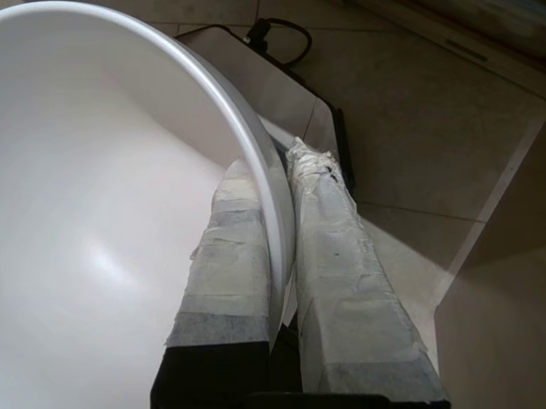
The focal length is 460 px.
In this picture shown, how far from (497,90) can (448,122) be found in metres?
0.095

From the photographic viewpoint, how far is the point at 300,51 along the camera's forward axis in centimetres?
91.7

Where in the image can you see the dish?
[53,202]

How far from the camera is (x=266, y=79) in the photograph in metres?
0.728

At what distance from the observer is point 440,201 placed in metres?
0.870

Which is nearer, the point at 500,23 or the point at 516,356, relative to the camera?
the point at 516,356

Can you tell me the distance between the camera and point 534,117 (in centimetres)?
81.4

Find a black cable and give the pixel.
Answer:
(309, 41)

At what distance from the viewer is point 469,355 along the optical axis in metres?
0.545

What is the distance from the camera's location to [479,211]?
2.788 ft

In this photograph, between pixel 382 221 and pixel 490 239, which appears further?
pixel 382 221

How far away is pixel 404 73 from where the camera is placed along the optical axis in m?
0.870

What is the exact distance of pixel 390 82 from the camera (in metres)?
0.878

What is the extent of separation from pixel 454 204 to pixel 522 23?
349 millimetres

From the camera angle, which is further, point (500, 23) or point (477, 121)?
point (477, 121)

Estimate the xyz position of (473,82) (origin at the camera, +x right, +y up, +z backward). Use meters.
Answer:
(0.357, 0.220, -0.839)

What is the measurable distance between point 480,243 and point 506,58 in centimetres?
29.8

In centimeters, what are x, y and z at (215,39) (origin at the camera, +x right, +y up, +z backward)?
(-9.5, 27.1, -73.8)

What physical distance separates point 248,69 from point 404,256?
1.492ft
